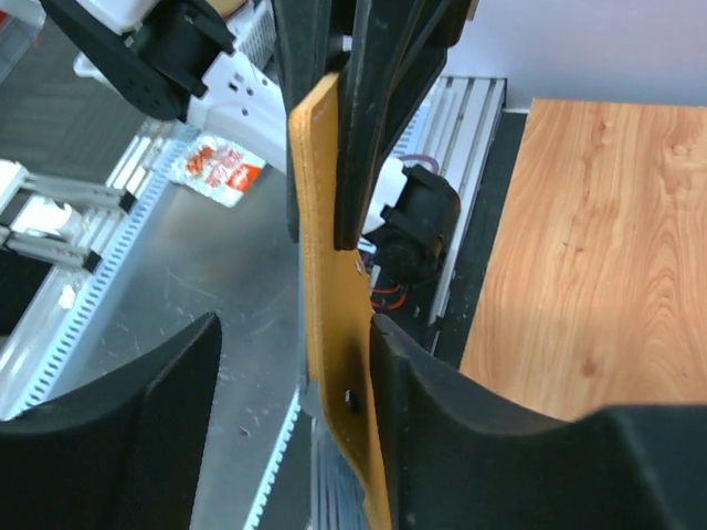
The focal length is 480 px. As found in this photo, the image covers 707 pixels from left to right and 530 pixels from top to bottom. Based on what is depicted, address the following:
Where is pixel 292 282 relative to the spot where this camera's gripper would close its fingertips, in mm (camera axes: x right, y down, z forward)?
(-60, 3, 444)

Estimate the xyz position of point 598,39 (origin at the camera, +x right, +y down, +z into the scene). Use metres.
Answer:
(0.286, -0.265, 0.576)

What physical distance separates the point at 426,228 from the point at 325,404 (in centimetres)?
34.2

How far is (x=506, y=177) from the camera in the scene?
608mm

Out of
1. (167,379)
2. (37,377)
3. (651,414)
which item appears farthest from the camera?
(37,377)

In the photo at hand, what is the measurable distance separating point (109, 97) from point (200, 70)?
2336 mm

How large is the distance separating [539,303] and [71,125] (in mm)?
2523

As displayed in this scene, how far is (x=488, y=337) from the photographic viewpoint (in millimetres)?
509

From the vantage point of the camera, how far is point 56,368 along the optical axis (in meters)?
0.612

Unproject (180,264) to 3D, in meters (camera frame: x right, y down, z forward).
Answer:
(-0.243, -0.001, 0.648)

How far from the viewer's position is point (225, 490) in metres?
0.491

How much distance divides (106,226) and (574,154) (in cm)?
67.2

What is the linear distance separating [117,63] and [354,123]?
12.62 inches

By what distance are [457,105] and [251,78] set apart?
1.202ft

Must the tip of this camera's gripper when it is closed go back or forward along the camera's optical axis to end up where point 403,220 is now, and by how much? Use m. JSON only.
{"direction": "forward", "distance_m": 0.279}

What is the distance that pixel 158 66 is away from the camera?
14.00 inches

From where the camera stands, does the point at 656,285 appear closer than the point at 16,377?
Yes

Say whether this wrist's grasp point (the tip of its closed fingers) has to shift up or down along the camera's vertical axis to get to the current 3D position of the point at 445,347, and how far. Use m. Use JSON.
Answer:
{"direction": "down", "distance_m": 0.071}

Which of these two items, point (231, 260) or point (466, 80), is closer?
point (231, 260)

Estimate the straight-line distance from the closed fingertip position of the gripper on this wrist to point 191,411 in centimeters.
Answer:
5.0

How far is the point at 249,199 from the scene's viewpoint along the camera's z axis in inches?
26.46

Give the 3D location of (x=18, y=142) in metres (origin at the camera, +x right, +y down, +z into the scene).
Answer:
(-1.758, -0.641, 2.335)

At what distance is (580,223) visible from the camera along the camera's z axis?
546mm

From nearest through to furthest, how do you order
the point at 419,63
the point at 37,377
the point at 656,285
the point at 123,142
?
the point at 419,63 < the point at 656,285 < the point at 37,377 < the point at 123,142

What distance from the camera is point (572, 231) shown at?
0.544m

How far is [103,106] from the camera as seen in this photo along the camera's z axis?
229.4 cm

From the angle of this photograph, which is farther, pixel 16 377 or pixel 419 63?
pixel 16 377
